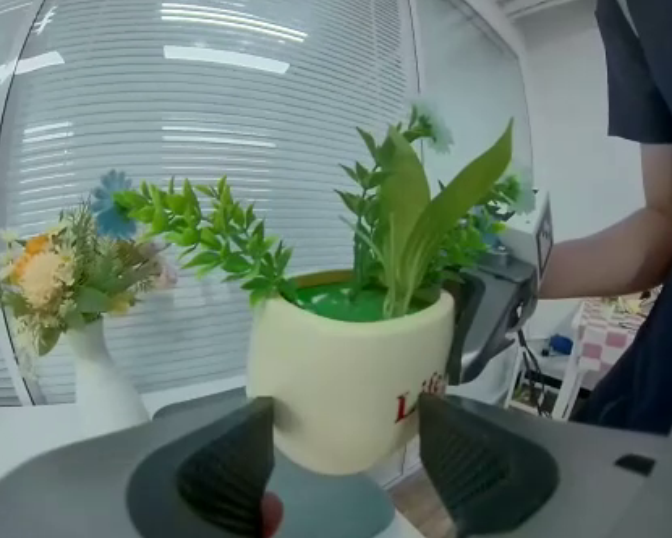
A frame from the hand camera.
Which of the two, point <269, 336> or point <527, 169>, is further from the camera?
Point <527, 169> is the farther one.
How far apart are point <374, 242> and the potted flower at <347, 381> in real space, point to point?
Straight line: 5.6 centimetres.
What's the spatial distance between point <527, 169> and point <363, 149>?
It's about 108.9 centimetres.
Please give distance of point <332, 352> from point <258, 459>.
I get 4.7 centimetres.
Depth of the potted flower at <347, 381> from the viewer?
It's 7.7 centimetres away.
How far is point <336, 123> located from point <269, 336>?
approx 57.8 centimetres
